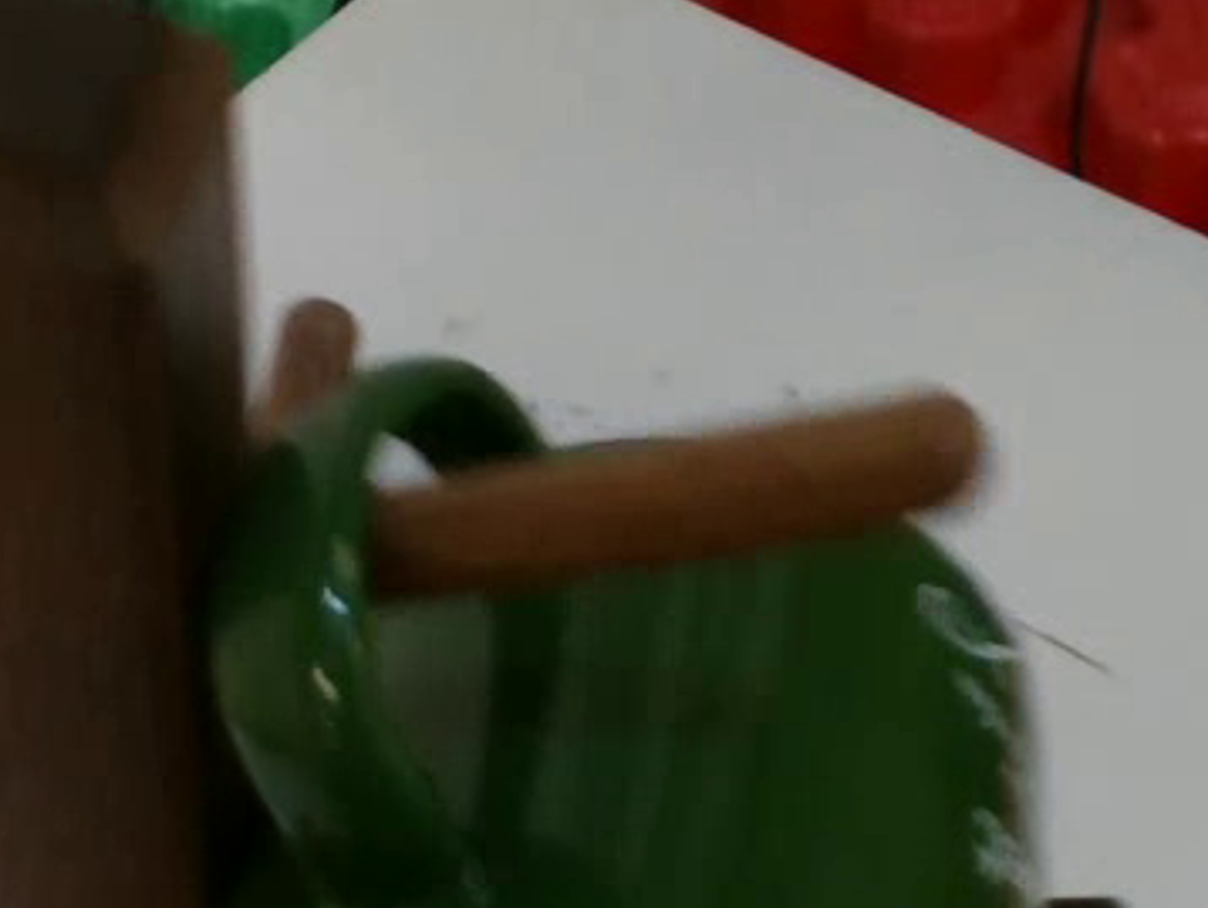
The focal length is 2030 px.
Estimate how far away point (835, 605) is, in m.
0.19
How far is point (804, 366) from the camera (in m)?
0.56
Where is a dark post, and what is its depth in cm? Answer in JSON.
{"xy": [42, 497], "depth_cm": 15.1}
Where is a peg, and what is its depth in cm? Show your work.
Location: (676, 491)
Edge pixels: (376, 547), (985, 447)
Apparent span = sqrt((985 - 376)**2 + (547 - 447)**2) = 617 px
Real span ~ 4.8 cm
Depth = focal length * real span / apparent span = 2030 * 4.8 / 617 = 15.8 cm
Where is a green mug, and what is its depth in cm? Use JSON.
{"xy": [700, 774], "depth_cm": 16.8}
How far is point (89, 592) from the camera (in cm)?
15.9
